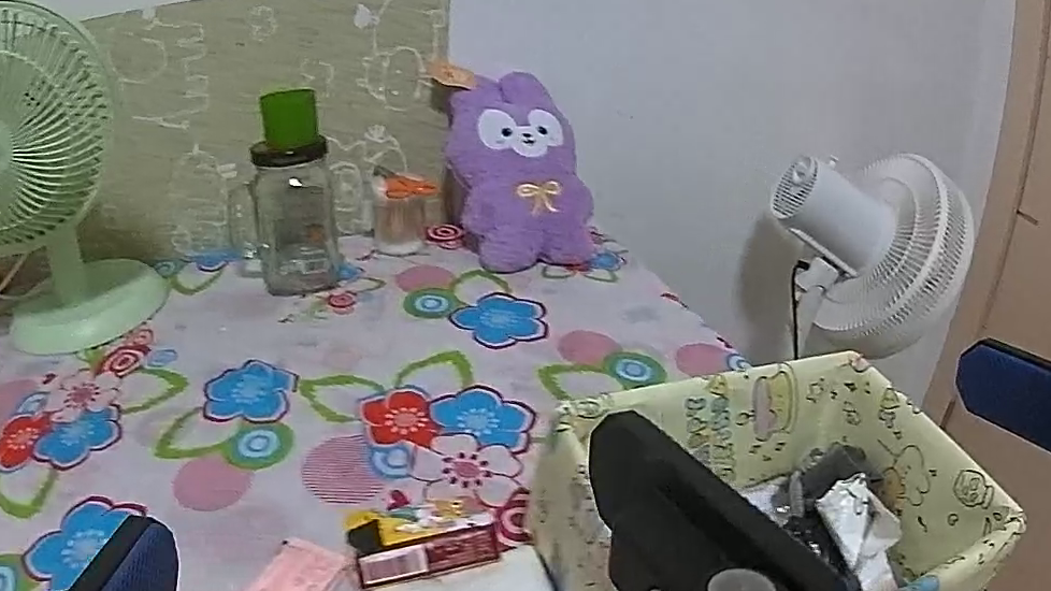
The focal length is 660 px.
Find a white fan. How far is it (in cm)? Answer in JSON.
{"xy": [880, 249], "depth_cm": 69.9}
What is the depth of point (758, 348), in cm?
100.8
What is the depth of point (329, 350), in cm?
53.1
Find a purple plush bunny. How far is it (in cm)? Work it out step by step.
Position in the image: (524, 175)
Endpoints: (445, 173), (577, 159)
Span in pixels = √((577 - 445)² + (173 - 159)²) = 133 px
Physical span ≈ 13.7 cm
Distance = focal length · physical span / span in pixels = 660 · 13.7 / 133 = 68.0 cm
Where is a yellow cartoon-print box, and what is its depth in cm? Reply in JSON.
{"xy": [946, 473], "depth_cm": 25.4}
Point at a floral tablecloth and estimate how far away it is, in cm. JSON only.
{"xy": [248, 376], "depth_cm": 49.8}
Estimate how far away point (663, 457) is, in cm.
8.4
